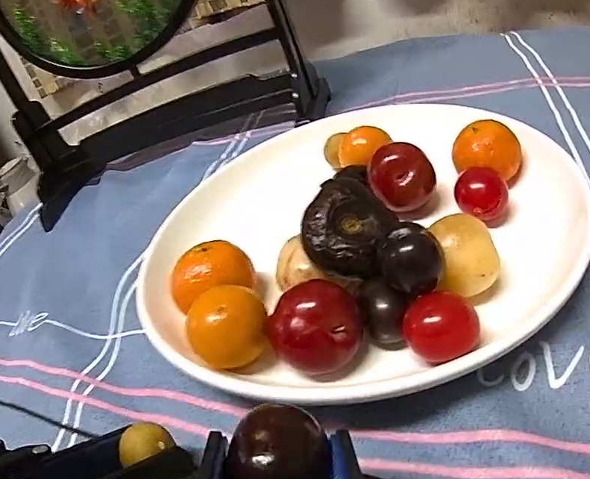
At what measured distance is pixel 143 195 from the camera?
44.0 centimetres

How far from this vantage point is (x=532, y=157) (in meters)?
0.25

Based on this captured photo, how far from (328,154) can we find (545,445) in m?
0.24

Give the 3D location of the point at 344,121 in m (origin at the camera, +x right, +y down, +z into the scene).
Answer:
(0.037, -0.091, 0.342)

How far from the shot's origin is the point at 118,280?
0.33 meters

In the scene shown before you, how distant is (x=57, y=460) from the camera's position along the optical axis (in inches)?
5.79

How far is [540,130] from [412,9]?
77.9 centimetres

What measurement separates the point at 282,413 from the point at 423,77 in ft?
1.32

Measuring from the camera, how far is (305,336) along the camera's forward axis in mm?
174

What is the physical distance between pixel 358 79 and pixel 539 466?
44.5 centimetres

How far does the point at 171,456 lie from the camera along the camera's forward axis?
0.15 m

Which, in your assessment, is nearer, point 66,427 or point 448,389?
point 448,389

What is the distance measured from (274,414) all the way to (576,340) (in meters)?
0.13

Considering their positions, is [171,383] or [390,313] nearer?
[390,313]

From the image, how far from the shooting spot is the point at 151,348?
0.813 ft

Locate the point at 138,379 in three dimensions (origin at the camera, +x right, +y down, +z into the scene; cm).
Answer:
(-8.6, 7.5, 23.3)

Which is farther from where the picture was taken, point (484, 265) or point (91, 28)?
point (91, 28)

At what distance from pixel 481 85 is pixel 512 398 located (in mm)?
305

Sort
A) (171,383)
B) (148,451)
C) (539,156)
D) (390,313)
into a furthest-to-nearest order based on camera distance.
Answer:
(539,156) → (171,383) → (390,313) → (148,451)

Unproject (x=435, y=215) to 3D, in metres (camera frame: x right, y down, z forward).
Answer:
(0.081, -0.015, 0.258)

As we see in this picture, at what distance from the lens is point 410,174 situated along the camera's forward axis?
0.810 feet

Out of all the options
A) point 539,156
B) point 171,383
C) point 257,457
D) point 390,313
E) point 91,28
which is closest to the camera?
point 257,457

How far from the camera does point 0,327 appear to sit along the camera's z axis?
1.145 ft
